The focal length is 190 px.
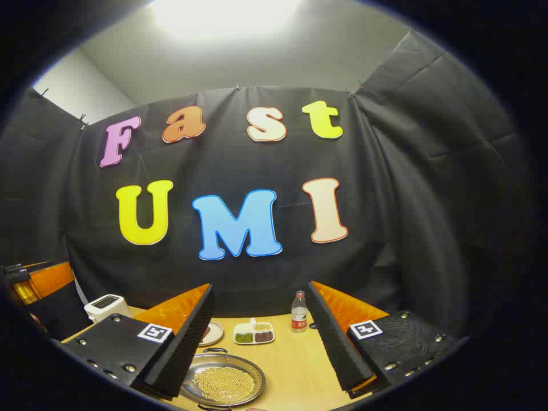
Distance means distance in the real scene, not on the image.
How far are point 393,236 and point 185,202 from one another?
960 millimetres

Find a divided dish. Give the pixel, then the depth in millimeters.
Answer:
[253, 334], 533 millimeters

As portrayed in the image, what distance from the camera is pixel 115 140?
64.4cm

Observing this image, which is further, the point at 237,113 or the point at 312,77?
the point at 312,77

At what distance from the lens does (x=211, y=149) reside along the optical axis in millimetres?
733

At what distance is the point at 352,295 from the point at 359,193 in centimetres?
54.9

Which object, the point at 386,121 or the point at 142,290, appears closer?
the point at 142,290

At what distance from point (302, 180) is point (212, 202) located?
39.2 cm

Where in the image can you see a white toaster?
[106,307]

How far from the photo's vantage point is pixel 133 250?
62.8 centimetres

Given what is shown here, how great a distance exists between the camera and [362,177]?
79.9 centimetres

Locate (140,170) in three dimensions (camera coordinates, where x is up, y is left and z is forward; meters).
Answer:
(0.193, 0.614, 0.673)

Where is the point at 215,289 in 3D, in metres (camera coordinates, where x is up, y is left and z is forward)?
(-0.409, 0.243, 0.677)

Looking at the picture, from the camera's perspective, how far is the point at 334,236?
2.464 feet

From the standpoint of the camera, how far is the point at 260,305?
2.281ft

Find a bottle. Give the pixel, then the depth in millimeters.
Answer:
(299, 313), 550 millimeters

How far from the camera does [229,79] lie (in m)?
1.471

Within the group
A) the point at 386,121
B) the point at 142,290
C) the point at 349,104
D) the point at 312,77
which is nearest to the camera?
the point at 142,290

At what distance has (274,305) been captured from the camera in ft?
2.302

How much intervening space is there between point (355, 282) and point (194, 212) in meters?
0.811
